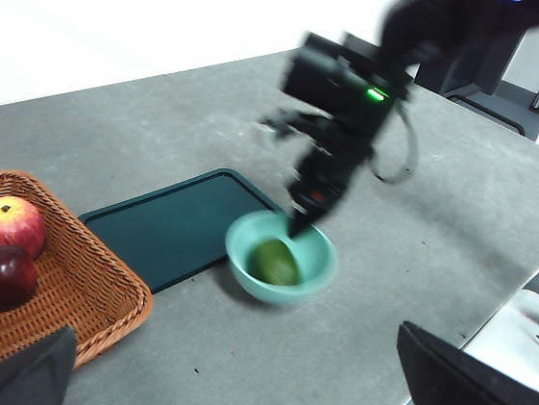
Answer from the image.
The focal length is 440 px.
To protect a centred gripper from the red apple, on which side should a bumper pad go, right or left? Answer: left
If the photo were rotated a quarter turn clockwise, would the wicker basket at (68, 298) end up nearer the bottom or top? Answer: top
